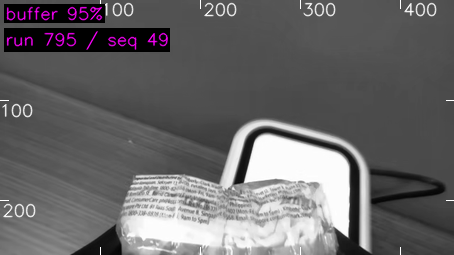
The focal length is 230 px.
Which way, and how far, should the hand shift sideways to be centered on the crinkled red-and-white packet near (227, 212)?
0.1 cm right
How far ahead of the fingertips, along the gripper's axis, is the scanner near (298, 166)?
5.6 cm
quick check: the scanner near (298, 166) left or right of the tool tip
right
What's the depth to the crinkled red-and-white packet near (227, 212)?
6.6 cm
